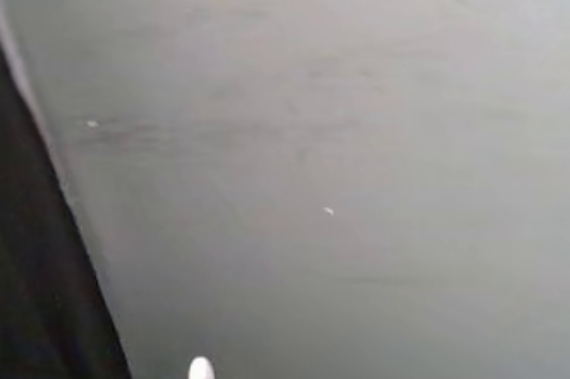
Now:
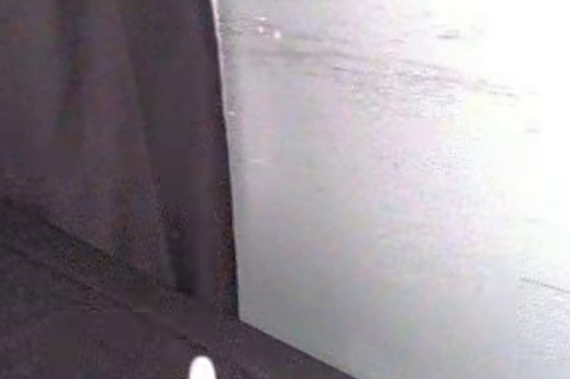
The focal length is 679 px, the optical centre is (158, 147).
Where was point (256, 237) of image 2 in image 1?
[127, 304]
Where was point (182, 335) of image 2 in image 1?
out of view
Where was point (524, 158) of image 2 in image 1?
[303, 180]
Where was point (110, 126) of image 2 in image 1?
out of view
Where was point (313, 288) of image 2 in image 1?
[185, 337]
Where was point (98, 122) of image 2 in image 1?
out of view
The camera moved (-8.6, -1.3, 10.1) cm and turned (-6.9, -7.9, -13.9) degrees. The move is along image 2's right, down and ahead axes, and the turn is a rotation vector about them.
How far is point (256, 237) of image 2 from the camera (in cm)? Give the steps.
Match in image 1: (127, 304)
Lens distortion: small
Corrected for the turn = (127, 304) rotated by (6.9, 7.9, 13.9) degrees = (193, 220)
Disparity in x = 193 - 256 = -63 px
Pixels from centre = 193 - 158 = 35 px
Depth = (focal length * move right - pixels from centre * move ahead) / disparity = (679 * (-8.6) - 35 * 10.1) / (-63) = (-5839.4 - 353.5) / (-63) = -6192.9 / (-63) = 98.3 cm
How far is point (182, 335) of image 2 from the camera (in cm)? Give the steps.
Match in image 1: out of view, so can't triangulate
Depth by eye: about 56.1 cm
